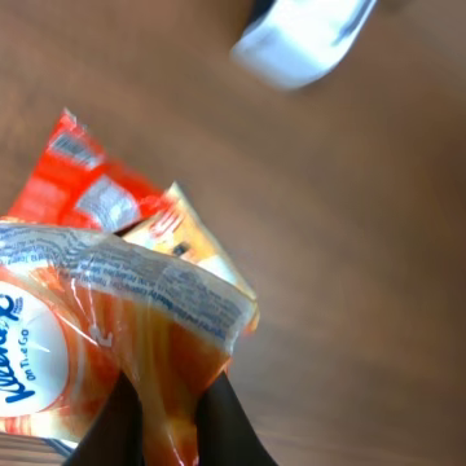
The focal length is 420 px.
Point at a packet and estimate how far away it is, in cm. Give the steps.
Position in the image: (83, 193)
Edges: (37, 165), (136, 222)
Size in the image = √((136 - 37)² + (222 - 165)²) = 114 px
Actual size ≈ 9.1 cm
Distance = focal length × actual size / size in the image = 420 × 9.1 / 114 = 33.5 cm
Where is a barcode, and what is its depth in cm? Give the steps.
Position in the image: (67, 146)
Edges: (54, 139), (98, 160)
Size in the image = √((98 - 54)² + (160 - 139)²) = 49 px
Actual size ≈ 3.8 cm
Distance = focal length × actual size / size in the image = 420 × 3.8 / 49 = 32.6 cm
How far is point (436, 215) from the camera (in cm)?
57.1
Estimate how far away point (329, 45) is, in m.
0.37
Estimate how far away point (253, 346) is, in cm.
44.0
